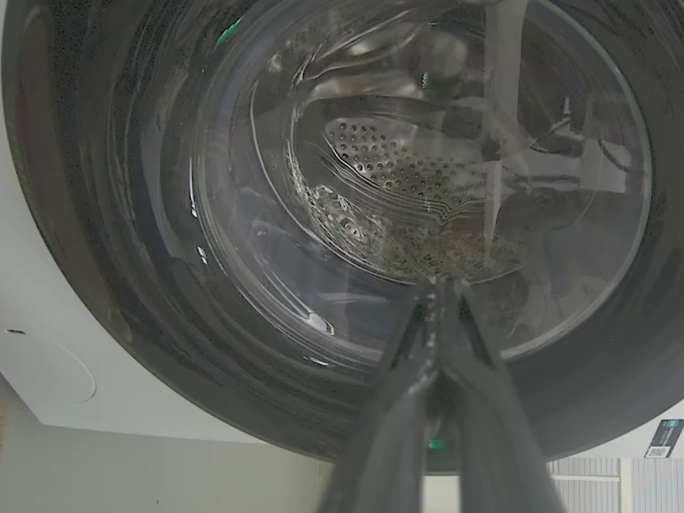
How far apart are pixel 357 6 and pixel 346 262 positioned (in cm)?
19.9

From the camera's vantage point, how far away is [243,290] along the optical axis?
1.339ft

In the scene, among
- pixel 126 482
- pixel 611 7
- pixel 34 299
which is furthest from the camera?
pixel 126 482

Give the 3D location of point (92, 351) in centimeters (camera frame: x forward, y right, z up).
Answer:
(54.4, -24.1, -9.4)

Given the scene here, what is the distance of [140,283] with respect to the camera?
0.40 meters

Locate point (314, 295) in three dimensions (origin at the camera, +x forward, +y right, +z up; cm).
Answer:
(42.7, -2.2, -3.2)

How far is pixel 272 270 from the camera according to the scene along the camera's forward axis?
1.358 feet

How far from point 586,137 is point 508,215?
0.272 ft

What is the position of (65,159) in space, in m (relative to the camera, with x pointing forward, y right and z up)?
(0.344, -0.167, 0.060)

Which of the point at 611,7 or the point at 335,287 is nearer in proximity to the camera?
the point at 611,7

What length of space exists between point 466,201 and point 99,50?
0.795 feet

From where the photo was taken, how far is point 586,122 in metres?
0.29

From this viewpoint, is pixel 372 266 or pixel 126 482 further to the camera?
pixel 126 482

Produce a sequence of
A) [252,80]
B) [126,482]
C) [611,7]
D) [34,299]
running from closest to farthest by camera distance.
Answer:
[611,7] → [252,80] → [34,299] → [126,482]

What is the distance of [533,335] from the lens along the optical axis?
376mm

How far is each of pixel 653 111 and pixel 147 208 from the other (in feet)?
1.07

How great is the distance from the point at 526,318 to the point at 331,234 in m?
0.17

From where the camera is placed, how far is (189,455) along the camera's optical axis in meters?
0.98

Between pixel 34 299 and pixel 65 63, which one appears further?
pixel 34 299

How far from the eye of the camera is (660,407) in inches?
13.16

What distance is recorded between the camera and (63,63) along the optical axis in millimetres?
309

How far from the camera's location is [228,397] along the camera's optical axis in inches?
17.43

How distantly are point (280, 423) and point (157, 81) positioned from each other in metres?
0.28
